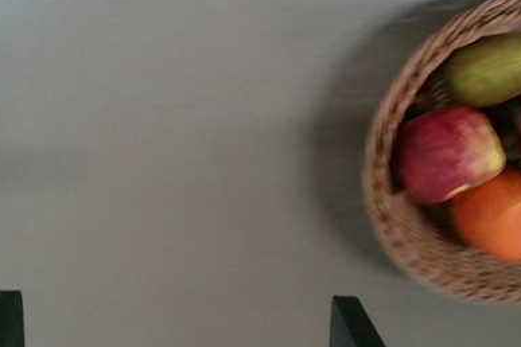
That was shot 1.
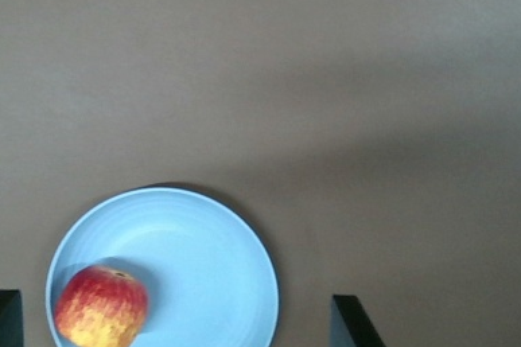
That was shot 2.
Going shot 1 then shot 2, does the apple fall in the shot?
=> yes
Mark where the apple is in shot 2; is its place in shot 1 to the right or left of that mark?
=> right
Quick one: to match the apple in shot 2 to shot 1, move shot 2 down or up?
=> up
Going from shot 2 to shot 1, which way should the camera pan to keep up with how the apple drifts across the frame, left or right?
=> right
